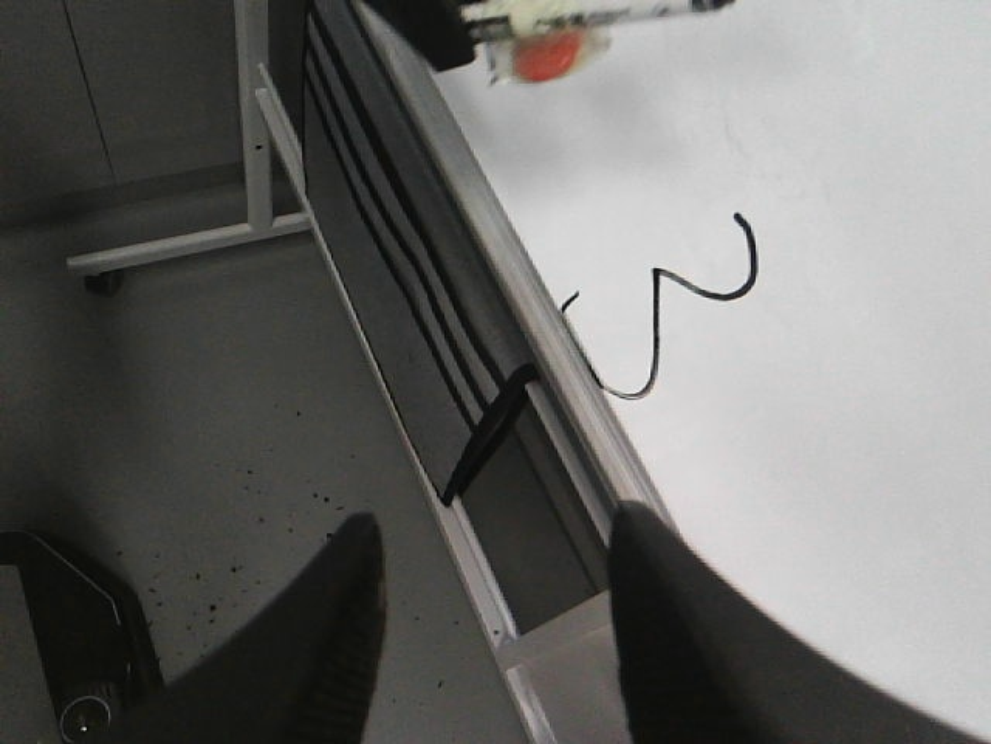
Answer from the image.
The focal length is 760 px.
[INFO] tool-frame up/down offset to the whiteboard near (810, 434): down: 63 millimeters
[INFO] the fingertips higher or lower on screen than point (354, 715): higher
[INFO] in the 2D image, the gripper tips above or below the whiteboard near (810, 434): below
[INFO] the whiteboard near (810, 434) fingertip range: 218 millimeters
